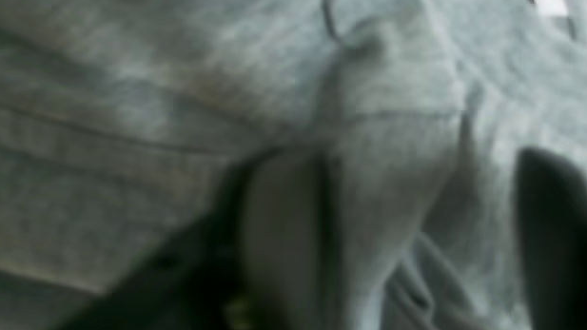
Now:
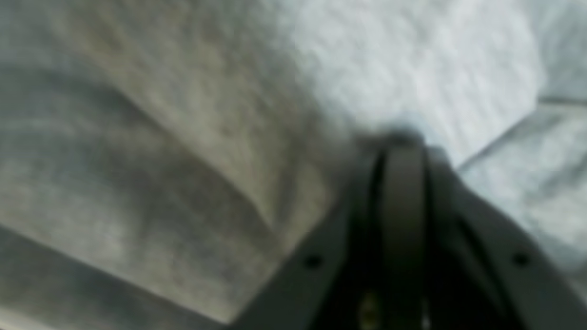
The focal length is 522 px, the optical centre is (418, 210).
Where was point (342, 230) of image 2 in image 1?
on the gripper
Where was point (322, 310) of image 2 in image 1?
on the gripper
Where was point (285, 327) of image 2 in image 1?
on the gripper
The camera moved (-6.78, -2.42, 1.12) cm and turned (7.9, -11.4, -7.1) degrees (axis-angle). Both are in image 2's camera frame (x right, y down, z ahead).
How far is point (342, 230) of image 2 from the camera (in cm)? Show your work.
In image 1: it moves with the camera, so can't triangulate
Depth by eye ≈ 9.1 cm
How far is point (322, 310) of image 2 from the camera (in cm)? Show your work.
In image 1: it moves with the camera, so can't triangulate
Depth by eye ≈ 7.5 cm
